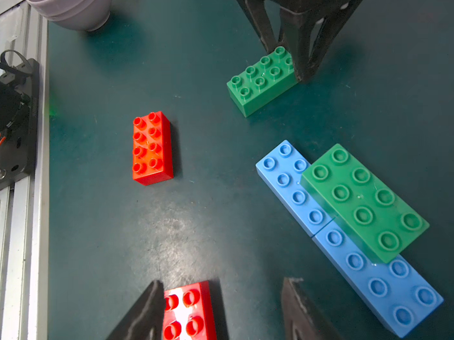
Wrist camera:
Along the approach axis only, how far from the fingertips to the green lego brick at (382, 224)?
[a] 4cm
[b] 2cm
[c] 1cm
[a]
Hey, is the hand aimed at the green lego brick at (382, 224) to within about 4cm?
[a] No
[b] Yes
[a]
